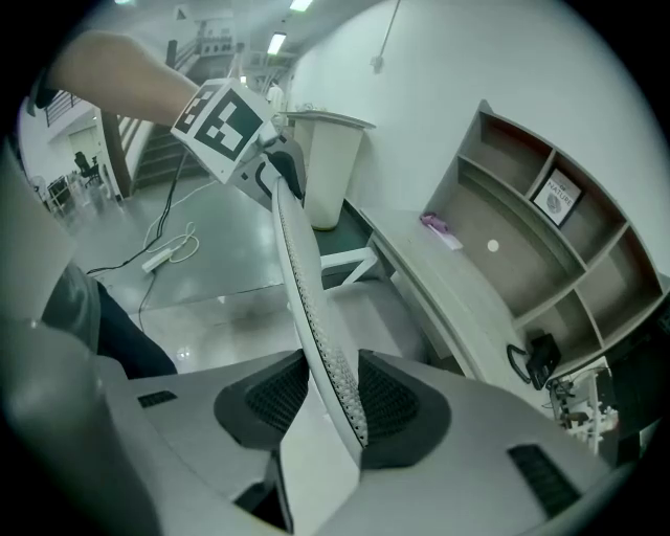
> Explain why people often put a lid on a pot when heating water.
A lid traps heat, so the water boils faster.
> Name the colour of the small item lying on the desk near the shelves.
purple
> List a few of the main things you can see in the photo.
chair, desk, shelves, stairs, power strip, arm
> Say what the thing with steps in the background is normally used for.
walking between floors
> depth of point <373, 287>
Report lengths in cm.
~72.4 cm.
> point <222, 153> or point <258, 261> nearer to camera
Point <222, 153>.
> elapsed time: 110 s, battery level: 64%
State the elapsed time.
110 s
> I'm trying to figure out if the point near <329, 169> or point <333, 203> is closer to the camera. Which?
The point near <329, 169>.
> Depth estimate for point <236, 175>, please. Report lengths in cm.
~15.1 cm.
